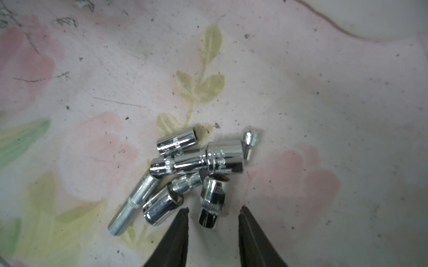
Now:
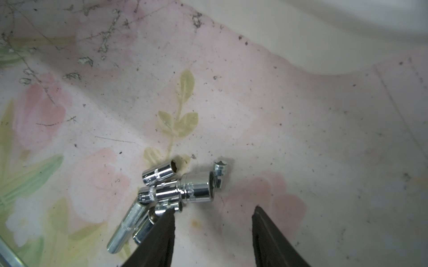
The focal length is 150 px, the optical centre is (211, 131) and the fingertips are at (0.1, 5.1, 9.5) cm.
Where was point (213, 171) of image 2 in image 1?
[243, 141]
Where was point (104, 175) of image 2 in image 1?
[105, 144]
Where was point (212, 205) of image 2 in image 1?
[236, 180]
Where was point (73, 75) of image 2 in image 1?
[67, 21]
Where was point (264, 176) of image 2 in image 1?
[297, 149]
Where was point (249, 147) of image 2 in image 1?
[281, 117]
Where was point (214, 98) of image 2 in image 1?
[244, 59]
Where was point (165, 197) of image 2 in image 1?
[185, 169]
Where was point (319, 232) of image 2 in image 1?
[351, 209]
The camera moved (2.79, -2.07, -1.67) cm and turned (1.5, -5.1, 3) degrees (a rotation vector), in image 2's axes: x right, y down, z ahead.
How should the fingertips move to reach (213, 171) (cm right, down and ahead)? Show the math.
Match in image 1: (243, 141)
Lens distortion: small
Corrected for the turn = (243, 141) rotated by (-1.5, 5.1, -3) degrees = (258, 143)
Parallax in x = 258 - 213 = 45 px
Pixels from centre = 258 - 211 = 47 px
Depth = (focal length * move right - pixels from centre * move ahead) / parallax = (150 * 2.79 - 47 * (-1.67)) / 45 = (418.5 - (-78.49)) / 45 = 496.99 / 45 = 11.0 cm
Right of the camera: about 0.1 cm
Down from the camera: about 2.7 cm
From the fingertips = (right, down, depth) - fingertips = (0.1, 2.7, 11.0) - (0.1, 5.1, 9.5) = (0.0, -2.4, 1.5) cm
If I closed now, would that point be between the fingertips? no
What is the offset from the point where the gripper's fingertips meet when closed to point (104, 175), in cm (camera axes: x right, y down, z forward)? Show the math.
Match in image 1: (105, 144)
Lens distortion: small, but non-square pixels can throw off triangulation
Estimated depth: about 13.5 cm
Right of the camera: about -9.7 cm
Down from the camera: about 3.7 cm
From the fingertips = (right, down, depth) - fingertips = (-9.7, 3.7, 13.5) - (0.1, 5.1, 9.5) = (-9.8, -1.4, 4.0) cm
If I closed now, would that point be between the fingertips? no
